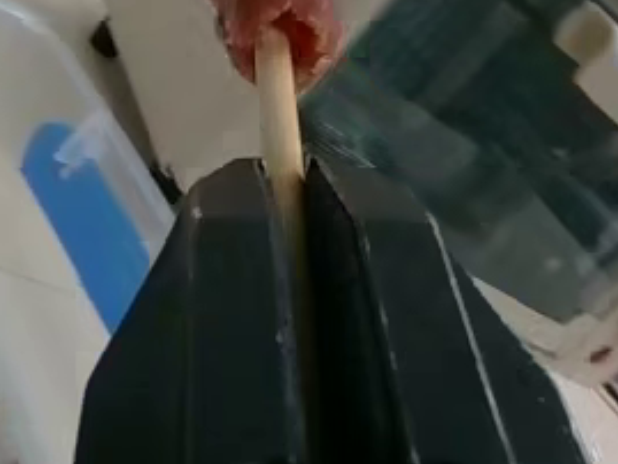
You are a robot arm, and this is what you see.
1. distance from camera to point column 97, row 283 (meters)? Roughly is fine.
approximately 0.25 m
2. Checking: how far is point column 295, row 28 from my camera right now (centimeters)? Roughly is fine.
approximately 11 cm
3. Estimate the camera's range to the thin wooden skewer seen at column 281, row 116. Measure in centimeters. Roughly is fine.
approximately 11 cm
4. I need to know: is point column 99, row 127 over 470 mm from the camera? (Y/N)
N
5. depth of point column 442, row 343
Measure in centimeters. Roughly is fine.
approximately 7 cm
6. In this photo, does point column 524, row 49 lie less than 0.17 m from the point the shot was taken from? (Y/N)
N
